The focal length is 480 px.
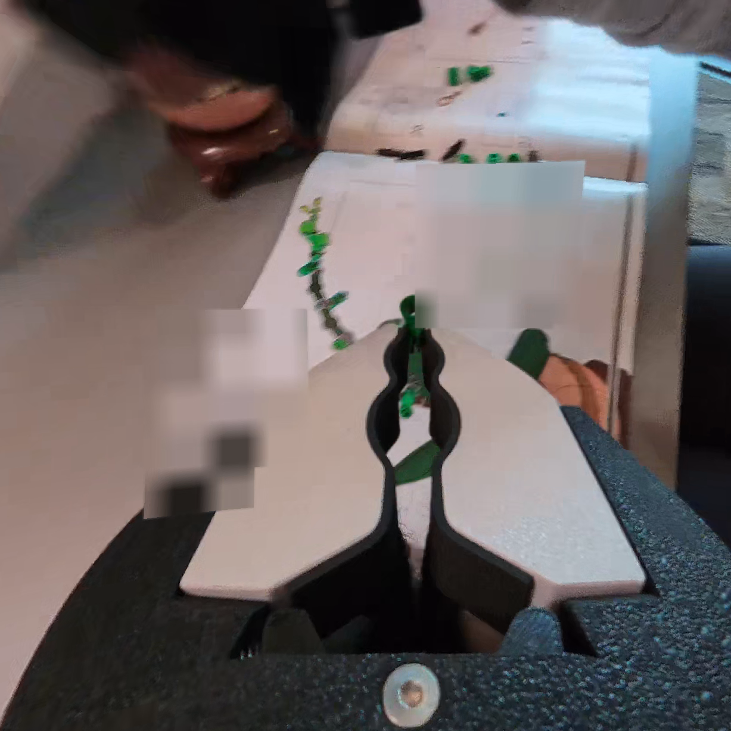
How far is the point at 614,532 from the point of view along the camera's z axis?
67 millimetres

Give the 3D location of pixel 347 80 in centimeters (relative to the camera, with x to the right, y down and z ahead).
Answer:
(-0.9, -18.7, 31.5)

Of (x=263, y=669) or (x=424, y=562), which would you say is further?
(x=424, y=562)

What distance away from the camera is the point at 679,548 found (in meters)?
0.064

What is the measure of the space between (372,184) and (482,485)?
0.724ft

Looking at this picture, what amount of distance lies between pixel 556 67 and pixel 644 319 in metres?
0.187

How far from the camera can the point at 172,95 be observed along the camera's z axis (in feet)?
0.293

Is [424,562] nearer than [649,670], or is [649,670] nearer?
[649,670]

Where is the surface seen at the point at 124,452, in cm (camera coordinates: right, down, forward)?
(-9.8, 3.6, 21.3)

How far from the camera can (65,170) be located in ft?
1.037

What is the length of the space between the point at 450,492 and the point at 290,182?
0.243m

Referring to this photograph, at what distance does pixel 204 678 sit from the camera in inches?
2.11

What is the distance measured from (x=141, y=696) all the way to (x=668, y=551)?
69 millimetres

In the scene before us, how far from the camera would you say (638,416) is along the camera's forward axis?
17.6 cm

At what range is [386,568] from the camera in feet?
0.250

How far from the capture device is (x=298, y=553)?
0.230 ft

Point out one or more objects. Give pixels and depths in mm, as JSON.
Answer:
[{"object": "booklet", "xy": [366, 261], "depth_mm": 238}]
